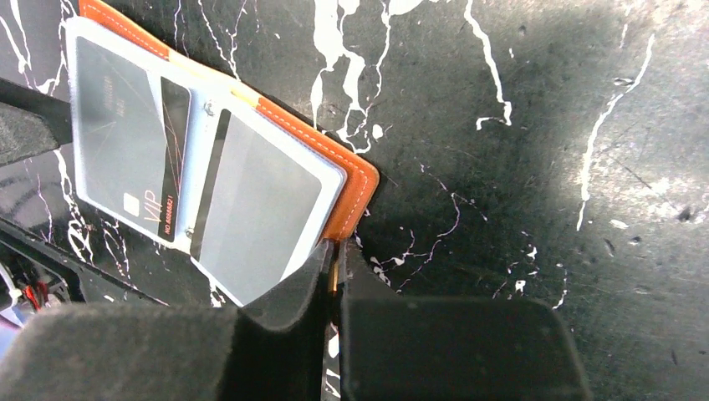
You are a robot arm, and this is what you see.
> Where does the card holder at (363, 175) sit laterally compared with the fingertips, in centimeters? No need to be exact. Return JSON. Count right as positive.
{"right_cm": 1}
